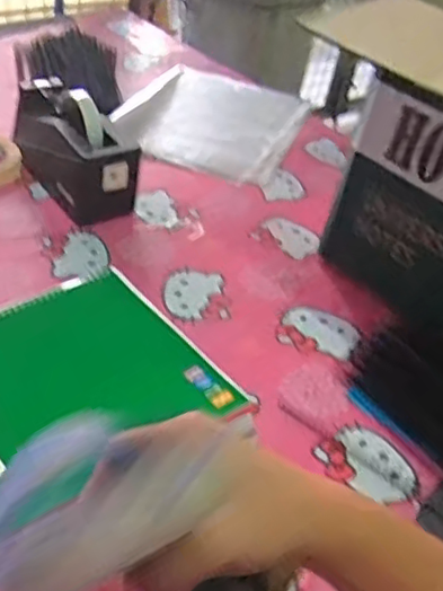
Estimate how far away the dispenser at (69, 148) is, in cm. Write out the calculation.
Edges: (19, 90), (133, 210)
Actual size ≈ 20.0 cm
Size in pixels = √((133 − 19)² + (210 − 90)²) = 166 px
Focal length ≈ 710 px
Distance from the camera = focal length × actual size / size in pixels = 710 × 20.0 / 166 = 85.5 cm
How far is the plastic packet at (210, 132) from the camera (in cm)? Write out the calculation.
Edges: (125, 101), (290, 148)
Actual size ≈ 25.8 cm
Size in pixels = √((290 − 125)² + (148 − 101)²) = 172 px
Distance from the camera = focal length × actual size / size in pixels = 710 × 25.8 / 172 = 106.5 cm
